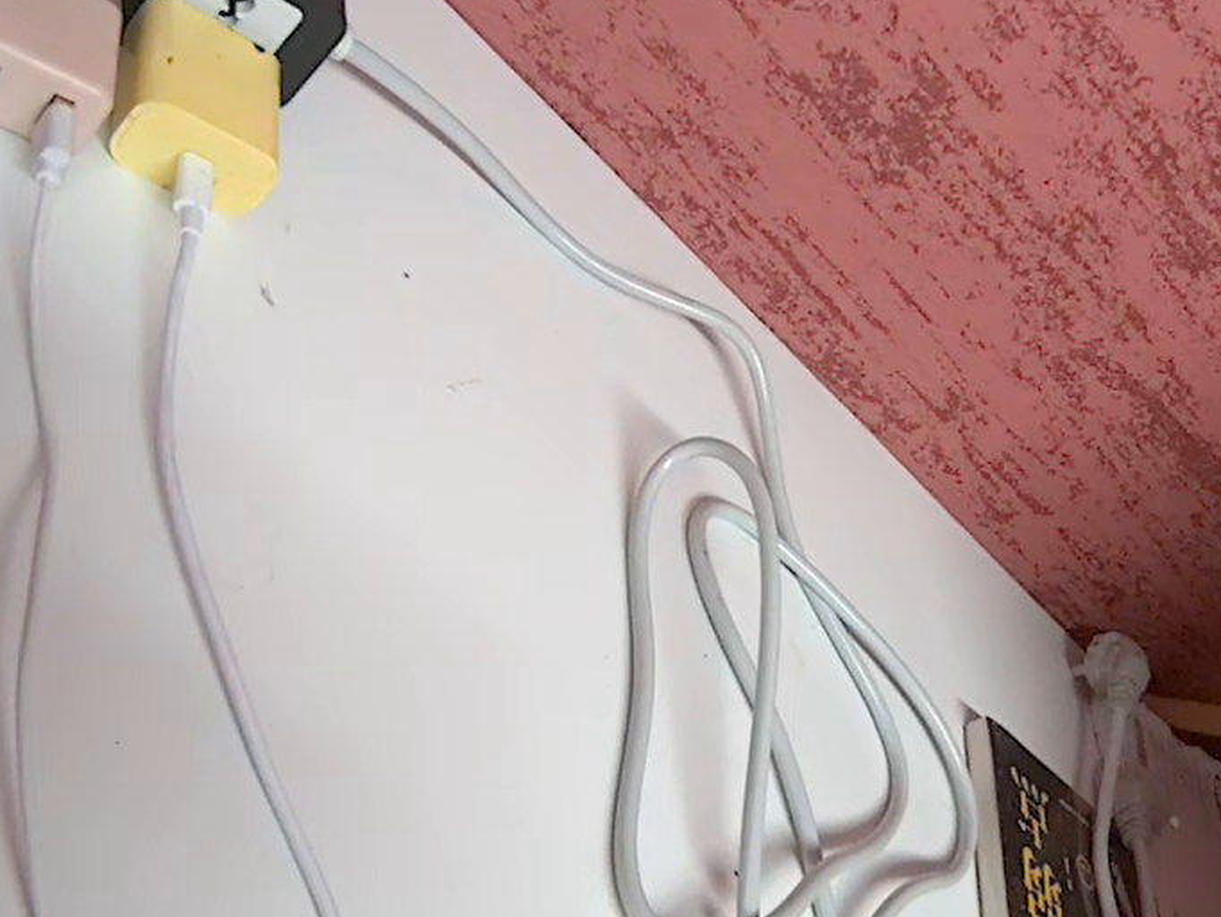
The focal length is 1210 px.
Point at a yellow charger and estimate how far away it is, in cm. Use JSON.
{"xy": [194, 81], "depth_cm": 33.4}
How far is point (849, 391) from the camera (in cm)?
61.2
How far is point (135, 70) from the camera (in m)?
0.33
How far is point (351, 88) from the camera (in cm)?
42.6
